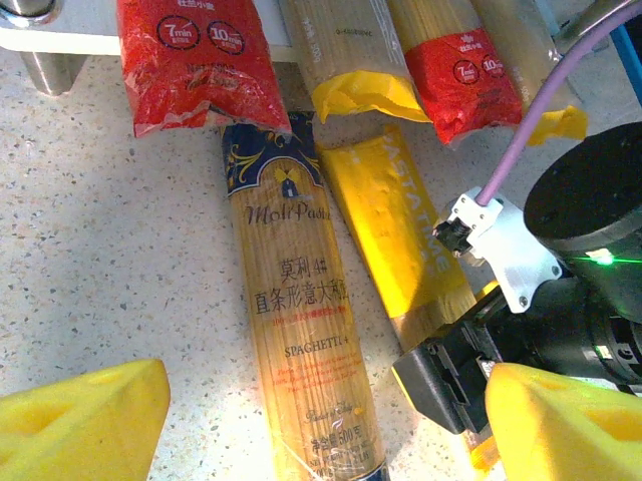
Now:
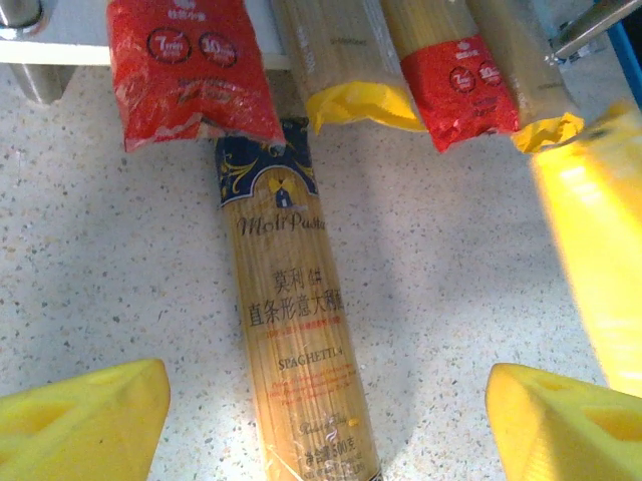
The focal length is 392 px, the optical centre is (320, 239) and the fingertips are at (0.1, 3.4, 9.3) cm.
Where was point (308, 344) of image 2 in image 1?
[314, 332]
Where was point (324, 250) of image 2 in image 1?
[329, 240]
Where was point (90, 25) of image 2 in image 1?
[101, 15]
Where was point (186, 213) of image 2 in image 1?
[192, 204]
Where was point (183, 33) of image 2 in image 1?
[191, 21]
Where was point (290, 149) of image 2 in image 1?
[296, 140]
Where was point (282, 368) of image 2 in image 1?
[288, 355]
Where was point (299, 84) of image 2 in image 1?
[305, 75]
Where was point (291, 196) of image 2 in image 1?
[297, 187]
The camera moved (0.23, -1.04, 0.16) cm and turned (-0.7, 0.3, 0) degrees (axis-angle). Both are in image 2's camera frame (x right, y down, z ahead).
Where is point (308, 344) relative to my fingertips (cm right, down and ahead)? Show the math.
Same point in image 1: (314, 332)
Lens distortion: small
Without the rotation = (314, 332) rotated by (0.7, -0.3, 0) degrees = (312, 327)
Parallax in y = 327 − 344 = -17 px
Pixels from centre = 327 − 239 = 88 px
Depth = (focal length × move down − pixels from centre × move ahead) / parallax = (392 × (-1.04) − 88 × 0.16) / (-17) = (-407.68 − 14.08) / (-17) = -421.76 / (-17) = 24.8 cm
Right of the camera = (x − centre x) × depth / focal length = (308 − 320) × 24.8 / 392 = -0.8 cm
Down from the camera = (y − centre y) × depth / focal length = (344 − 239) × 24.8 / 392 = 6.6 cm
From the fingertips = (right, down, depth) − fingertips = (-0.8, 6.6, 24.8) − (0.1, 3.4, 9.3) = (-0.9, 3.2, 15.5) cm
Between the fingers? no
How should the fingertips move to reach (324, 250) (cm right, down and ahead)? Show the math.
Same point in image 1: (329, 240)
Lens distortion: small
Without the rotation = (329, 240) rotated by (0.7, -0.3, 0) degrees = (327, 235)
Parallax in y = 235 − 250 = -15 px
Pixels from centre = 235 − 239 = -4 px
Depth = (focal length × move down − pixels from centre × move ahead) / parallax = (392 × (-1.04) − (-4) × 0.16) / (-15) = (-407.68 − (-0.64)) / (-15) = -407.04 / (-15) = 27.1 cm
Right of the camera = (x − centre x) × depth / focal length = (324 − 320) × 27.1 / 392 = 0.3 cm
Down from the camera = (y − centre y) × depth / focal length = (250 − 239) × 27.1 / 392 = 0.8 cm
From the fingertips = (right, down, depth) − fingertips = (0.3, 0.8, 27.1) − (0.1, 3.4, 9.3) = (0.2, -2.6, 17.8) cm
Between the fingers? no
